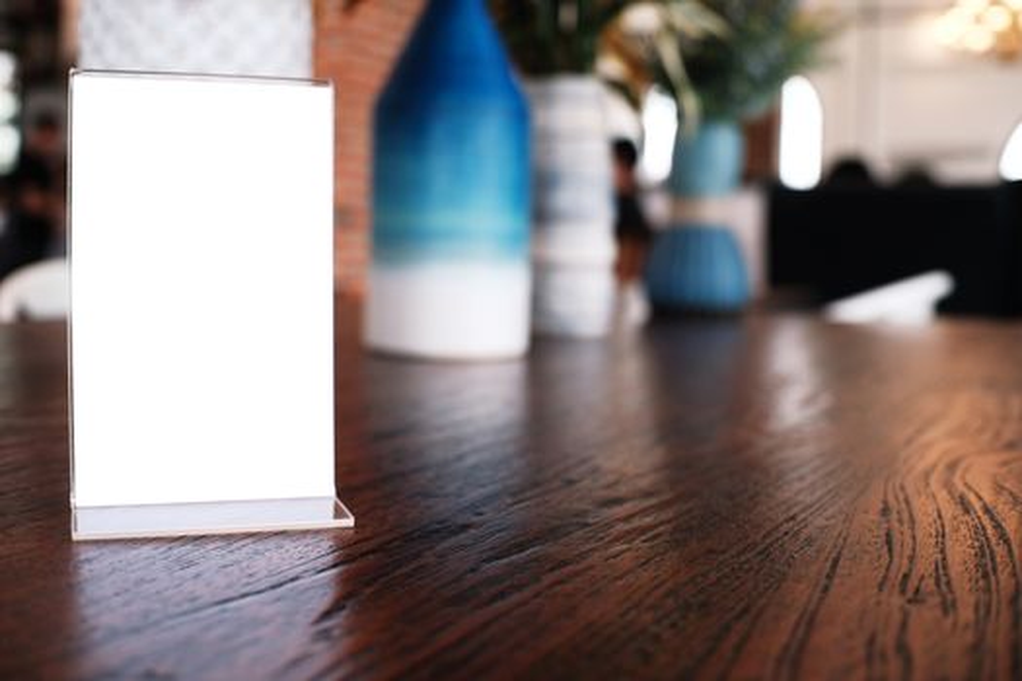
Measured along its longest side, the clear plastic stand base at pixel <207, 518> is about 4.6 in.
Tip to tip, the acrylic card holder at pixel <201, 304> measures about 7.5 in.
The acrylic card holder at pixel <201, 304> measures 4.3 in across.
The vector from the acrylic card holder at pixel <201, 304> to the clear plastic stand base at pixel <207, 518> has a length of 3.5 in.
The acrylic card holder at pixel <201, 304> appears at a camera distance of 32.5 in.
